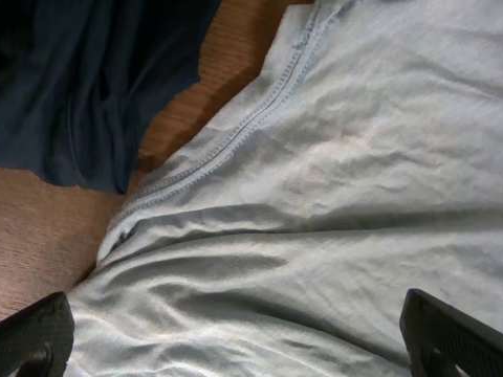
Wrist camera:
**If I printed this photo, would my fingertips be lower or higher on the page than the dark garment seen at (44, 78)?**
lower

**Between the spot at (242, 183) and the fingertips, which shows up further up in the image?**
the spot at (242, 183)

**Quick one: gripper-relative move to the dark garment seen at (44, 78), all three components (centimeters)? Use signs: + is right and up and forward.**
-8.1, 5.2, 7.6

